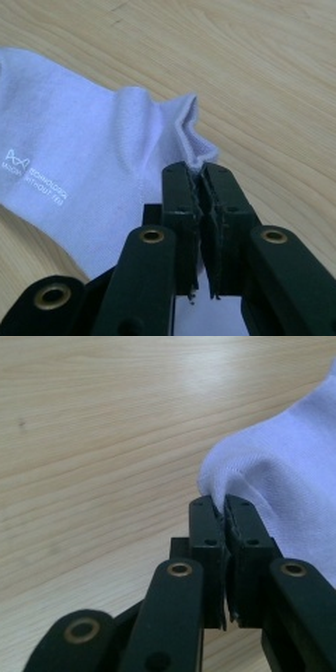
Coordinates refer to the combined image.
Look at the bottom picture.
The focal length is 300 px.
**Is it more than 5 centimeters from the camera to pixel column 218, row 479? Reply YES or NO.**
YES

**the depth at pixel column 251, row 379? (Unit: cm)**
25.9 centimeters

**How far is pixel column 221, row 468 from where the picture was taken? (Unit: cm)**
10.8 centimeters

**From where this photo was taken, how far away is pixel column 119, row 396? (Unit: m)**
0.239 meters

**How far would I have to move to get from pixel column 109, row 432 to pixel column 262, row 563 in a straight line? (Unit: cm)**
17.1 centimeters

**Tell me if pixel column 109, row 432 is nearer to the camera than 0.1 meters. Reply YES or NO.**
NO

